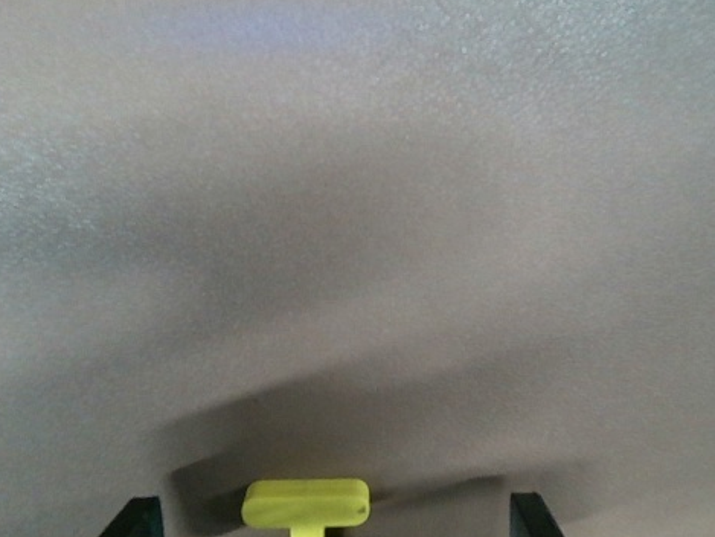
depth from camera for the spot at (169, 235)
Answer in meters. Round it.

0.14 m.

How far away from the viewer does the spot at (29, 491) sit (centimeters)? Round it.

15 cm.

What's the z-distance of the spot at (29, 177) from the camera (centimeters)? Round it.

13 cm.

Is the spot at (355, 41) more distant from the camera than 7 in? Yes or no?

No.

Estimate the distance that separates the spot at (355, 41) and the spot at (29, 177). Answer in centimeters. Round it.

8 cm.

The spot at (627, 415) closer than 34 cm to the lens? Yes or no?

Yes.

